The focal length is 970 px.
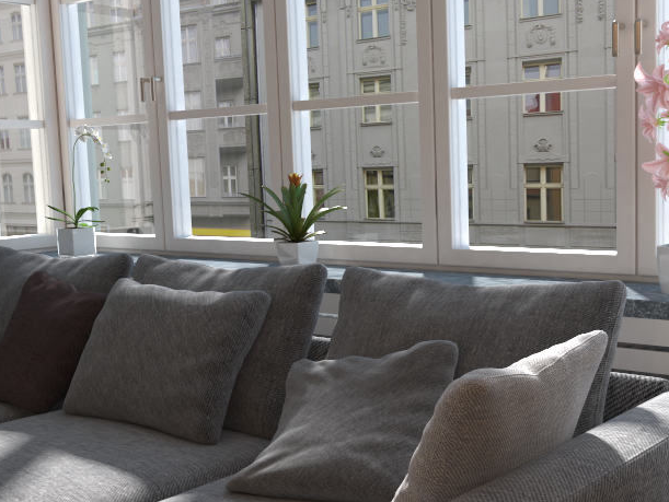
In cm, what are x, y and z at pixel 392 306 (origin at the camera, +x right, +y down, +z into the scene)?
(15, 14, 243)

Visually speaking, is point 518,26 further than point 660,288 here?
Yes

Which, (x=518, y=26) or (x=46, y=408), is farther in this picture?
(x=518, y=26)

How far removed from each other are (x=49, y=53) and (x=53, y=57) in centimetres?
3

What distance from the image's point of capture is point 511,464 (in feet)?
5.15

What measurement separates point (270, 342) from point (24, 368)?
899 millimetres

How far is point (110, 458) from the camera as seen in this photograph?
248 cm

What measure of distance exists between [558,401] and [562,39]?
60.2 m

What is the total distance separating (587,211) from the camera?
192 feet

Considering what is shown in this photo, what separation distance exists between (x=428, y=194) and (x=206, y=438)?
3.53 feet

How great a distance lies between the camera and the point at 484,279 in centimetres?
283

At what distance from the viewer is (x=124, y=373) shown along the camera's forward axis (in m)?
2.81

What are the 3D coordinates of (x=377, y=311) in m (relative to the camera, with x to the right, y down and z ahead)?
(0.11, 0.15, 2.45)

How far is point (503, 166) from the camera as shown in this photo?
202 feet

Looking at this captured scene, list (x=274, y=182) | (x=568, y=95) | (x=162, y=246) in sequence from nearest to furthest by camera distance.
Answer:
1. (x=274, y=182)
2. (x=162, y=246)
3. (x=568, y=95)

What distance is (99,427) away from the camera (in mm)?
2784

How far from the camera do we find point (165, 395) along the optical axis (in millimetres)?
2659

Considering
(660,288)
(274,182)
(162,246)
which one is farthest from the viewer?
(162,246)

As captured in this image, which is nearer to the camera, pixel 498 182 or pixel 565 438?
pixel 565 438

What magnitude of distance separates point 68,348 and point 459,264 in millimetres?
1246

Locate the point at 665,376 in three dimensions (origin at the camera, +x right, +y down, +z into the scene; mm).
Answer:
(841, 320, 2393)

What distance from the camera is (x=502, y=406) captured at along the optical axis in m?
1.48

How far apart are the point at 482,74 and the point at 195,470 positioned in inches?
2416
